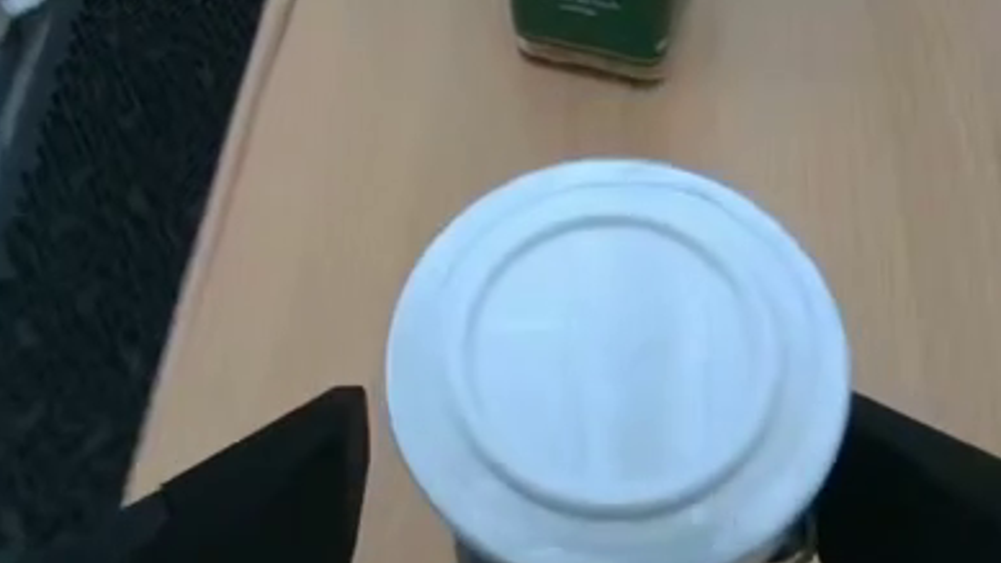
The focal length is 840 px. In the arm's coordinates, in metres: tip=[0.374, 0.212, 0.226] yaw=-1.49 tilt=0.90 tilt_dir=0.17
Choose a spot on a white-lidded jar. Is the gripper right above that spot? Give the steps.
White-lidded jar: pixel (616, 371)
Spot straight below the gripper: (590, 421)
Gap right in the image ≈ 0.004 m
Gap up in the image ≈ -0.006 m, after correcting for the viewing angle (in raw pixels, the point is above the landing spot)
Image right, in the arm's axes = (cos(yaw), sin(yaw)) = (cos(-1.49), sin(-1.49)) = (0.081, -0.997)
Image up, in the arm's axes = (-sin(yaw), cos(yaw)) = (0.997, 0.081)
Move = gap right · image right + gap up · image up = 0.004 · (0.081, -0.997) + (-0.006) · (0.997, 0.081) = (-0.006, -0.004) m
New position = tip + move = (0.374, 0.212) + (-0.006, -0.004) = (0.368, 0.208) m
Length of the move = √((-0.006)² + (-0.004)²) = 0.007 m
Lined up (within 0.02 m)? 0.007 < 0.02, so yes
